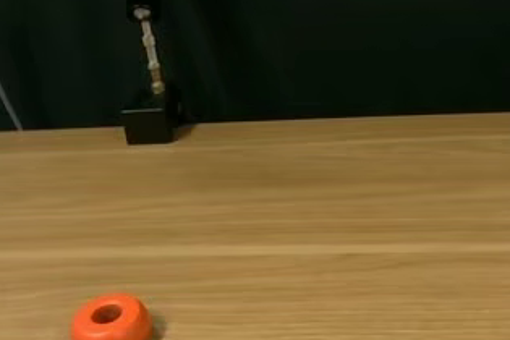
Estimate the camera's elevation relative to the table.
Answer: 0.231 m
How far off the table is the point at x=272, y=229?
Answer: 0.000 m
